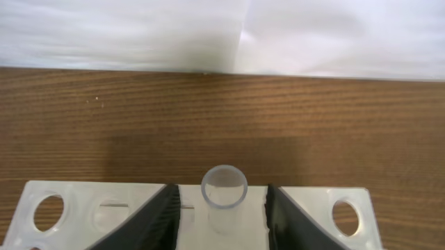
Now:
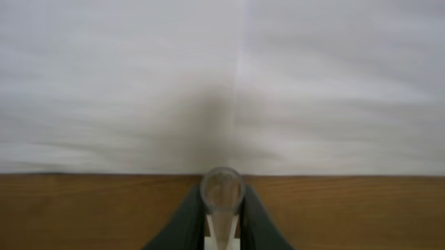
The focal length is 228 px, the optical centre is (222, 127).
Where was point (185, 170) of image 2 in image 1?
[151, 68]
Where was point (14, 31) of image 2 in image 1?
out of view
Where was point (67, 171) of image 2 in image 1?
out of view
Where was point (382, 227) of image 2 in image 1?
out of view
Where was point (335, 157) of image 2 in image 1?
out of view
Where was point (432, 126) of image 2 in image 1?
out of view
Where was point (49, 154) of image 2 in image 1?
out of view
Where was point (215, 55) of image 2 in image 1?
out of view
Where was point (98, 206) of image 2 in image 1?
out of view
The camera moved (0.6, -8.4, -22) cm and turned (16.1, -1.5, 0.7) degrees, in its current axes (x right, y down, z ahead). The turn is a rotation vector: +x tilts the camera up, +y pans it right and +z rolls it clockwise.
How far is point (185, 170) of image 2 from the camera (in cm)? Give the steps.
Same point in image 1: (151, 68)
Lens distortion: small
Corrected for the turn = (151, 68) rotated by (-16.1, 1.5, -0.7) degrees = (159, 134)
Shift in y = 134 - 170 = -36 px
Pixels from centre = 134 - 127 = 7 px
Depth = (focal length * move down - pixels from centre * move ahead) / shift = (228 * (-8.4) - 7 * (-22)) / (-36) = (-1915.2 - (-154)) / (-36) = -1761.2 / (-36) = 48.9 cm
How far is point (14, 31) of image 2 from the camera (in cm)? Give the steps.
Same point in image 1: out of view, so can't triangulate
Depth: about 25.6 cm
